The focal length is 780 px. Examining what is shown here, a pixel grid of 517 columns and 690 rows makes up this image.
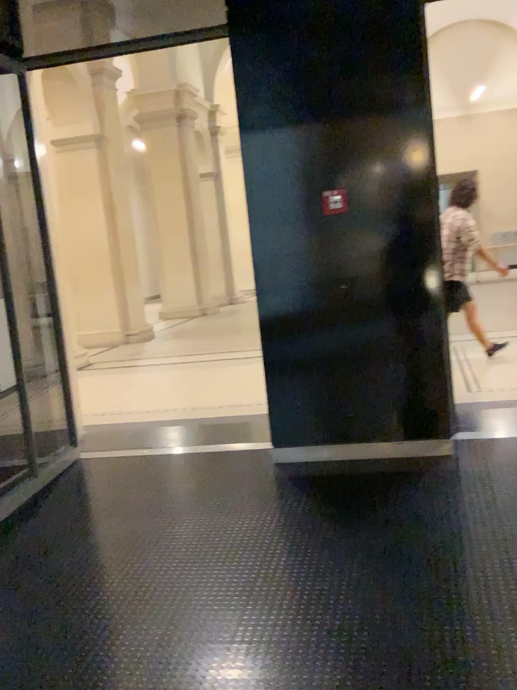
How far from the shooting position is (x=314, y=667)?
2.51m

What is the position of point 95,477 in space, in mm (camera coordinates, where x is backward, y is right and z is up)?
(-4504, -947, -769)

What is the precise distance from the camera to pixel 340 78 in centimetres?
419

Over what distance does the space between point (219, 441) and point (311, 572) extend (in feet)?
6.27

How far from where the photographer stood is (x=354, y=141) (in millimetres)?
4218

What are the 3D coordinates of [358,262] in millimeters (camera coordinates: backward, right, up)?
(-4306, 552, 460)

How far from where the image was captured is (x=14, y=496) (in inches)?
163

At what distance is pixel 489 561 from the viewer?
10.1 feet

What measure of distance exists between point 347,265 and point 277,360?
662 millimetres

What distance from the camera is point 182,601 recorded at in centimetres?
304

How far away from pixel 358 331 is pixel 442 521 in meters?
1.25

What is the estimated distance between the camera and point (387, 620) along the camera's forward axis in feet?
8.99

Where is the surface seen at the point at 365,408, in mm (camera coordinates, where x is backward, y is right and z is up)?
(-4406, 606, -357)

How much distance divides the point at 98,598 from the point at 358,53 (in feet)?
9.85

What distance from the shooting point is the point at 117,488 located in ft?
14.2

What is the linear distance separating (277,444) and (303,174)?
156 cm

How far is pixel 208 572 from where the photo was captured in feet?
10.7
